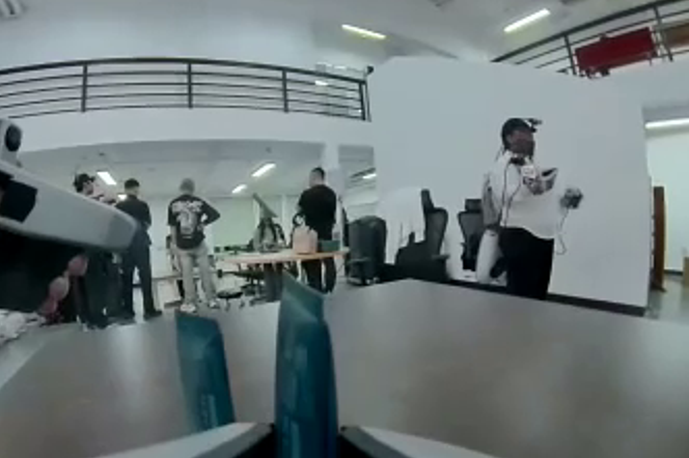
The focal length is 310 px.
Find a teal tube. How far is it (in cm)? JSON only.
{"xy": [304, 380], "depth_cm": 9.3}
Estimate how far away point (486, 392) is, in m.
0.238
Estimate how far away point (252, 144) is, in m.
4.500
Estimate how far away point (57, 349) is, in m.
0.389
